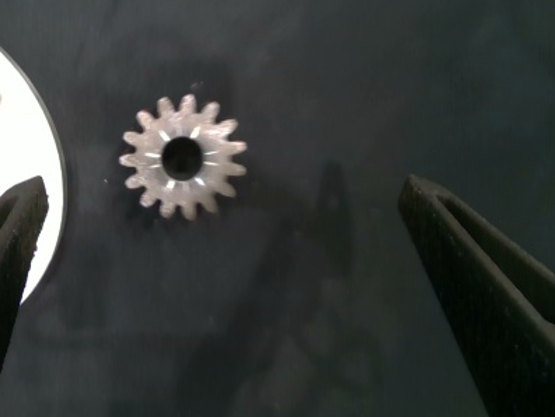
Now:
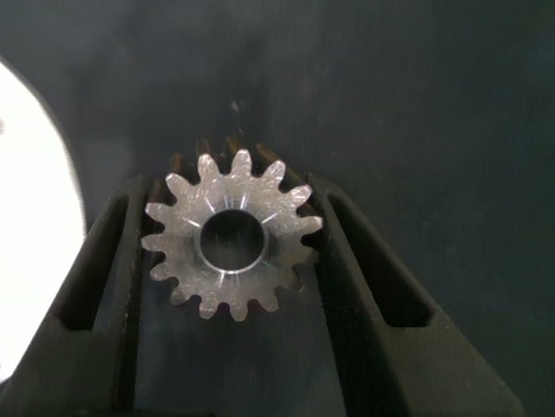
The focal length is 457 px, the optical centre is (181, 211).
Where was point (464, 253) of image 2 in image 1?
[387, 213]
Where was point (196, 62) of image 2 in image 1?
[163, 48]
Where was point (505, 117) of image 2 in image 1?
[415, 98]
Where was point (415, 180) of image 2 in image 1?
[345, 150]
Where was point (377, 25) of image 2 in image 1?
[311, 21]
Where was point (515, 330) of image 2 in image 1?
[430, 280]
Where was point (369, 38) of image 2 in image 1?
[304, 31]
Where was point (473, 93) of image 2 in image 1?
[389, 78]
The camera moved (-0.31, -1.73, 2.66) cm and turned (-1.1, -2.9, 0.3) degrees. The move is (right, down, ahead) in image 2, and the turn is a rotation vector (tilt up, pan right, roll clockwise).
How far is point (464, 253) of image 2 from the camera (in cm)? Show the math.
Match in image 1: (387, 213)
Lens distortion: small
Without the rotation = (387, 213) rotated by (1.1, 2.9, -0.3) degrees = (416, 203)
Disparity in y = 203 - 253 = -50 px
Pixels from centre = 203 - 211 = -8 px
Depth = (focal length × move down - pixels from centre × move ahead) / disparity = (457 × (-1.73) - (-8) × 2.66) / (-50) = (-790.61 - (-21.28)) / (-50) = -769.33 / (-50) = 15.4 cm
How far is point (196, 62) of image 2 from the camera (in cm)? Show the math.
Match in image 1: (163, 48)
Lens distortion: small
Without the rotation = (163, 48) rotated by (1.1, 2.9, -0.3) degrees = (185, 38)
Disparity in y = 38 - 62 = -24 px
Pixels from centre = 38 - 211 = -173 px
Depth = (focal length × move down - pixels from centre × move ahead) / disparity = (457 × (-1.73) - (-173) × 2.66) / (-24) = (-790.61 - (-460.18)) / (-24) = -330.43 / (-24) = 13.8 cm
